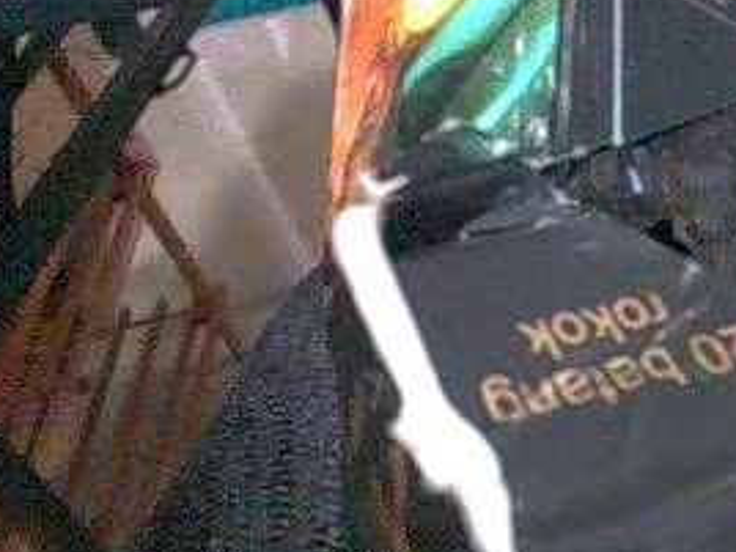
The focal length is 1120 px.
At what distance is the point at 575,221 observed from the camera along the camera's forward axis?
63mm

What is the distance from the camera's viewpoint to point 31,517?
65.9 cm

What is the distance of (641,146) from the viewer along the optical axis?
0.070 m

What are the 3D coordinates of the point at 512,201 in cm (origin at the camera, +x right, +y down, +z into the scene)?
(0.8, -0.4, 6.5)

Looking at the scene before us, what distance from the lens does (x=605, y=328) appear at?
59 millimetres

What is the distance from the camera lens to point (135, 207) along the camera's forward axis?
1.083m

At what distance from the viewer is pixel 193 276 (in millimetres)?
1143

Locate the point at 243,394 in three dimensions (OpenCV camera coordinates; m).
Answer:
(-0.008, 0.008, 0.073)

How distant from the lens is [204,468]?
69 millimetres

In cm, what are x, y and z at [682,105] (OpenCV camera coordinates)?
(2.1, -1.1, 7.2)

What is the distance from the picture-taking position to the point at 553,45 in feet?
0.233

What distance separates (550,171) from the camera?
0.066 meters
